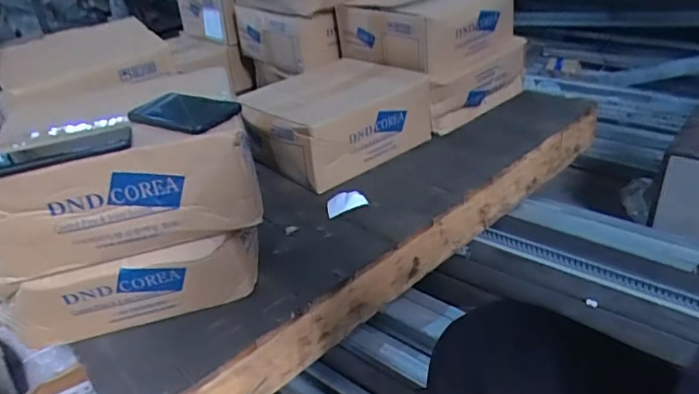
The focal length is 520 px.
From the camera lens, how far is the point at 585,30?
7.287 ft

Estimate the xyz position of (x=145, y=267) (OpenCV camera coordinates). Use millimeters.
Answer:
(-260, 90, 663)

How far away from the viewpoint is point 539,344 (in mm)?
377

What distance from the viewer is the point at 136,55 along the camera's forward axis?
1.063 meters

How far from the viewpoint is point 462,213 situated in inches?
36.39

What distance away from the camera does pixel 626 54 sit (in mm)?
2027

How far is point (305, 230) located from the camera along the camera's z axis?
87.6 cm

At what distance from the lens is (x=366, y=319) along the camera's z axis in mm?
812

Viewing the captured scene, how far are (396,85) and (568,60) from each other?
4.131 ft

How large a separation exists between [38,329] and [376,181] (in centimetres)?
59.6

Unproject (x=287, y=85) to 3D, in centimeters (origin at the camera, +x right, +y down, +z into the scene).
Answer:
(-13.3, -24.2, 112.4)

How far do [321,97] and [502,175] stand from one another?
0.400 m

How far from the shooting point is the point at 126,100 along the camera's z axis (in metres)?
0.859

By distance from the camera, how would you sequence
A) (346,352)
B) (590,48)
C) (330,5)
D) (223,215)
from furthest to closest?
1. (590,48)
2. (330,5)
3. (346,352)
4. (223,215)

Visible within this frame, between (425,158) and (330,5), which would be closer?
(425,158)

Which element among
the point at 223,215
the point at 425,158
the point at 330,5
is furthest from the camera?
the point at 330,5

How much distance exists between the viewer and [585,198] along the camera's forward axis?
49.74 inches

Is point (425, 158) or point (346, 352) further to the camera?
point (425, 158)

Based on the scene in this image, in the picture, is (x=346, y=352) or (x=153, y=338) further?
(x=346, y=352)

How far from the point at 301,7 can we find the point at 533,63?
39.58 inches

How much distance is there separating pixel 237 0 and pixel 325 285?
127.6 cm

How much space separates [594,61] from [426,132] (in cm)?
125.7

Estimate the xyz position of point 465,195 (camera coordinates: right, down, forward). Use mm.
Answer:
(210, -2, 940)
